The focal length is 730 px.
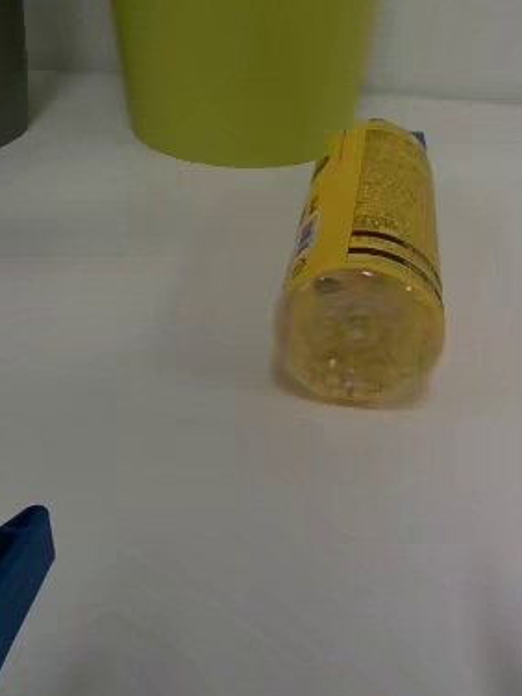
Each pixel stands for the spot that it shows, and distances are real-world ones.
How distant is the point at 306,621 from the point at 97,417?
11.2 cm

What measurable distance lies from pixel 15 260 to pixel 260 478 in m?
0.18

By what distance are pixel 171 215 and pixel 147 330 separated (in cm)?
10.9

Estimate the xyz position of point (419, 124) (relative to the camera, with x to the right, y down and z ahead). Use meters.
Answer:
(0.121, -0.171, 0.541)

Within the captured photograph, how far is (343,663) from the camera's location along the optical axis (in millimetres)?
202

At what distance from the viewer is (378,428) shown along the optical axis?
0.28 metres

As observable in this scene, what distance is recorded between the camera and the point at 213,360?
30.6cm

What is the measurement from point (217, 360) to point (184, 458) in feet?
0.19

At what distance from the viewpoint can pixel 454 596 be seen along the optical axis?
218 mm

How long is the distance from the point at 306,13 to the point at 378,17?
0.606 ft

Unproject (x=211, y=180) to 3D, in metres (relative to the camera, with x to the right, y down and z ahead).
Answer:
(-0.030, -0.103, 0.444)

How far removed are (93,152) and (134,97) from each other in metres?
0.04

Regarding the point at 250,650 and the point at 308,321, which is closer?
the point at 250,650

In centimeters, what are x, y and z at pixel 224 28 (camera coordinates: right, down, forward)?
(-2.1, -18.2, 40.6)

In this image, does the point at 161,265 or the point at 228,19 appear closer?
the point at 161,265

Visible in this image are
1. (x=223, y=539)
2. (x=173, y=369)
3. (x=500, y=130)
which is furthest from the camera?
(x=500, y=130)

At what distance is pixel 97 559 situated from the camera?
22.7 centimetres

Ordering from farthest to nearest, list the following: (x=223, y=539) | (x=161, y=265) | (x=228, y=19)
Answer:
(x=228, y=19) → (x=161, y=265) → (x=223, y=539)

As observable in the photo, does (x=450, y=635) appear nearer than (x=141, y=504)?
Yes

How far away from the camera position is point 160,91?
0.45 meters

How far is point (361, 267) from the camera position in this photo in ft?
0.81

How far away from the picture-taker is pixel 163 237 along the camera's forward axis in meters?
0.39

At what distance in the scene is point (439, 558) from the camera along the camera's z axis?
0.752 feet
